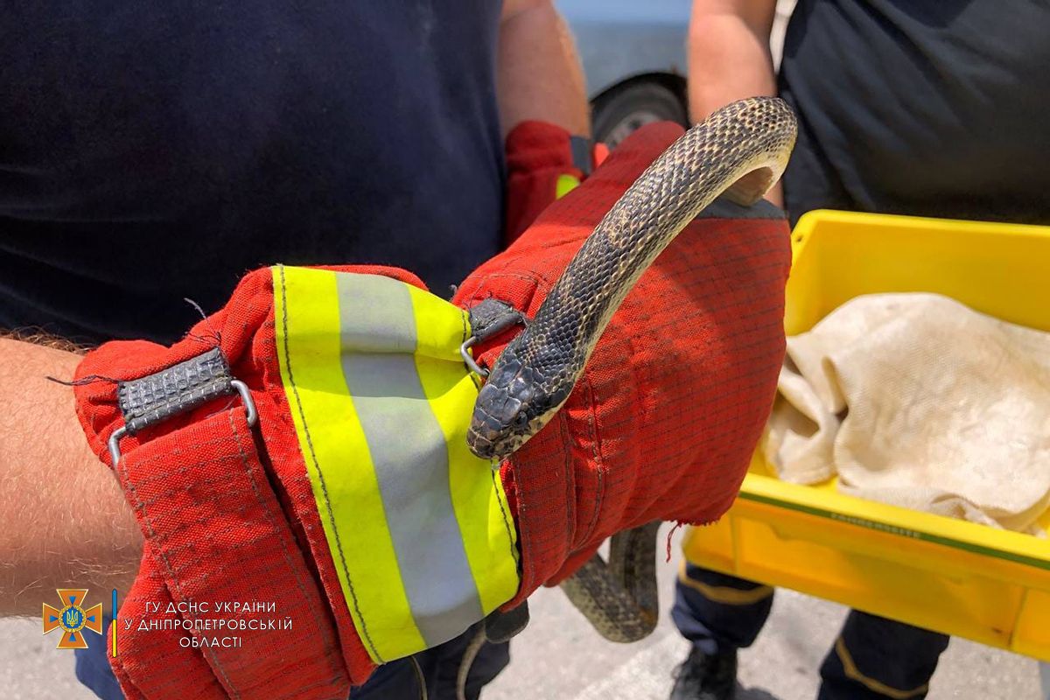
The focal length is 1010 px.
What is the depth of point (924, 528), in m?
0.41
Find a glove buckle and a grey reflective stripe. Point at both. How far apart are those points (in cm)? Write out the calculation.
Glove buckle: at (177, 395), depth: about 27.3 cm
Grey reflective stripe: at (406, 453), depth: about 28.6 cm
Gap across the image: about 6.3 cm
Depth gap = 28.6 - 27.3 = 1.3 cm
Total distance = sqrt(gap across the image^2 + depth gap^2) = sqrt(6.3^2 + 1.3^2) = 6.4 cm
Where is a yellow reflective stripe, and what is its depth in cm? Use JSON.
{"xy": [340, 458], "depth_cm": 27.6}
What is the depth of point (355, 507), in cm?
27.9
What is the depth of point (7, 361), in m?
0.32
